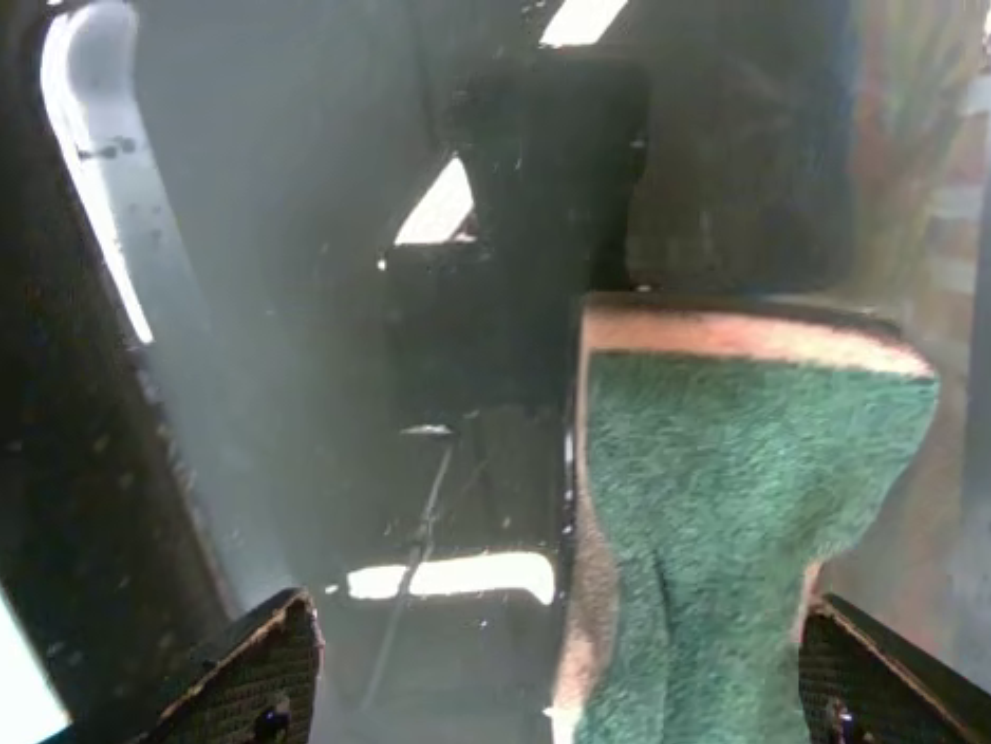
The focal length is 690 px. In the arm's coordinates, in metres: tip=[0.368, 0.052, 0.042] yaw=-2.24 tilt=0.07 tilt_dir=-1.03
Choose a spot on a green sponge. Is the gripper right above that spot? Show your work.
Green sponge: at (732, 529)
Where the gripper would land: (550, 473)
Error right in the image ≈ 0.028 m
Error up in the image ≈ 0.005 m, ignoring height (the point only appears below the landing spot because of the viewpoint)
Image right, in the arm's axes = (cos(yaw), sin(yaw)) = (cos(-2.24), sin(-2.24)) = (-0.620, -0.784)
Image up, in the arm's axes = (-sin(yaw), cos(yaw)) = (0.784, -0.620)
Move = error right · image right + error up · image up = 0.028 · (-0.620, -0.784) + 0.005 · (0.784, -0.620) = (-0.013, -0.025) m
Goal = tip + move = (0.368, 0.052) + (-0.013, -0.025) = (0.355, 0.027) m
Distance to move = √((-0.013)² + (-0.025)²) = 0.028 m
Lined up (within 0.02 m)? 0.028 ≥ 0.02, so no
